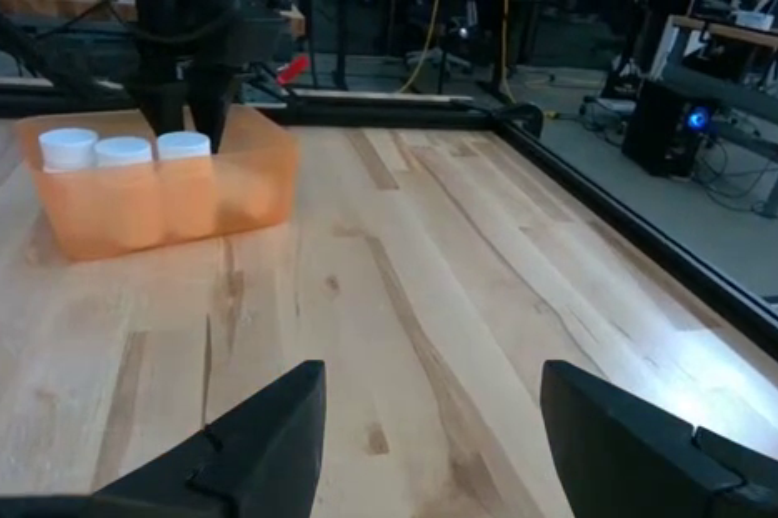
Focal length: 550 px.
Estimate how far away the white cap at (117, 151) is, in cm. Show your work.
True span ≈ 3.6 cm
Edge pixels: (95, 151), (152, 151)
Span in pixels = 152 − 95 = 57 px
Distance from the camera = focal length × true span / span in pixels = 550 × 3.6 / 57 = 34.7 cm
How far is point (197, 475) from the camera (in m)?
0.062
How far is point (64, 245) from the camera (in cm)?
36.5
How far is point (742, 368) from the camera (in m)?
0.345
